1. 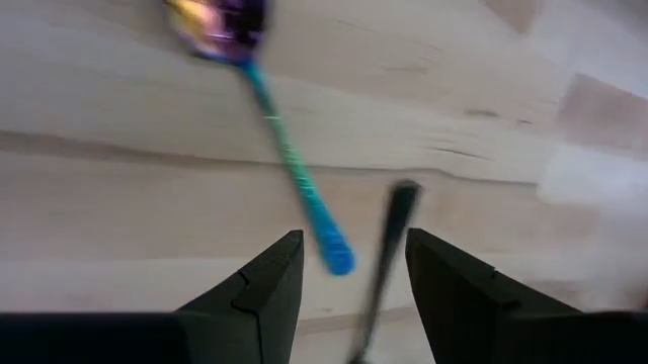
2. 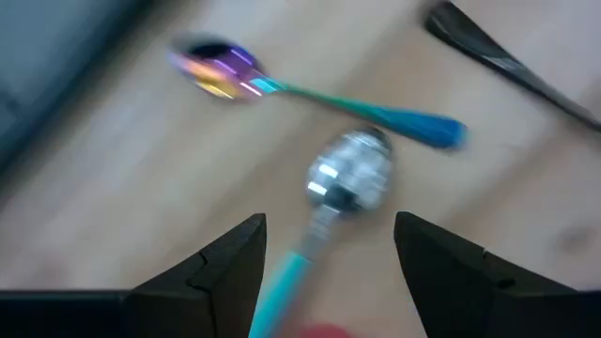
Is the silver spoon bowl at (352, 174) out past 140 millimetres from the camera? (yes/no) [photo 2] Yes.
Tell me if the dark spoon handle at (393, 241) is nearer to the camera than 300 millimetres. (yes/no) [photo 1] Yes.
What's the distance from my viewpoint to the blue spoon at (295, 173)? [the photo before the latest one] It's 156 millimetres away.
